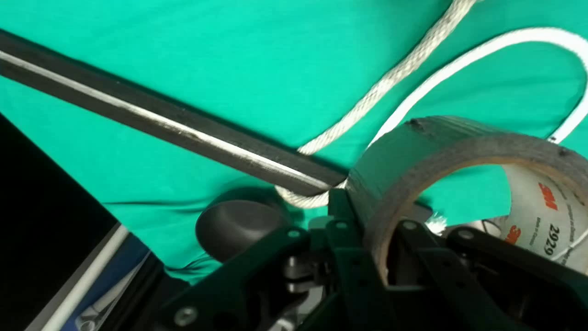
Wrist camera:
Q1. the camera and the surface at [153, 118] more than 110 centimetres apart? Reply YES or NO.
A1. NO.

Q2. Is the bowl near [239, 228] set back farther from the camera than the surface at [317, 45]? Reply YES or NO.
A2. YES.

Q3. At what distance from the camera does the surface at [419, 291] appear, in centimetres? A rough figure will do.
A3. About 10 centimetres.

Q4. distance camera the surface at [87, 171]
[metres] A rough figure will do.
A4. About 0.60 metres.

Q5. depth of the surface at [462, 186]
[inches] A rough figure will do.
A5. About 21 inches.

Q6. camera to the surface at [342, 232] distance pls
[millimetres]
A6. About 123 millimetres.

